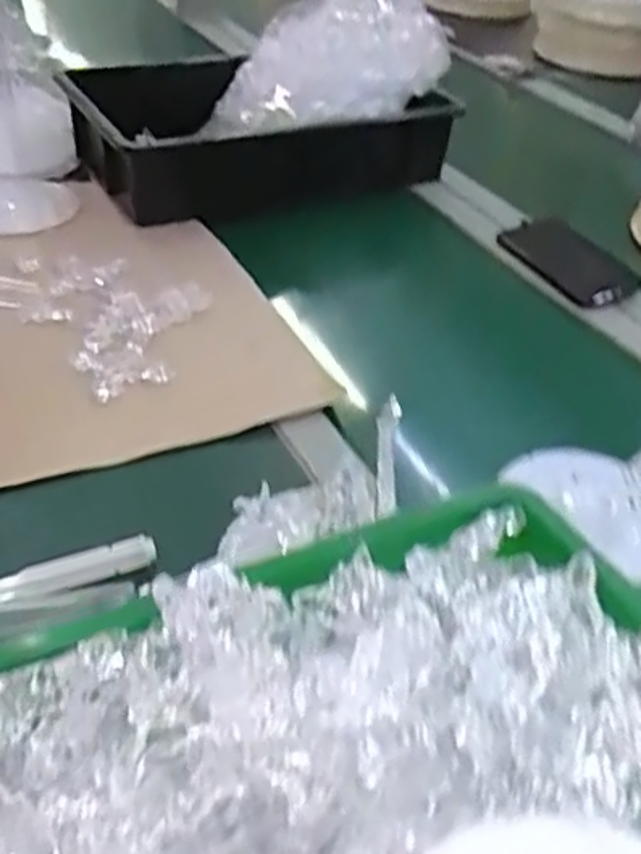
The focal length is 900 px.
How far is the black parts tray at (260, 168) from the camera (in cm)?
100.5
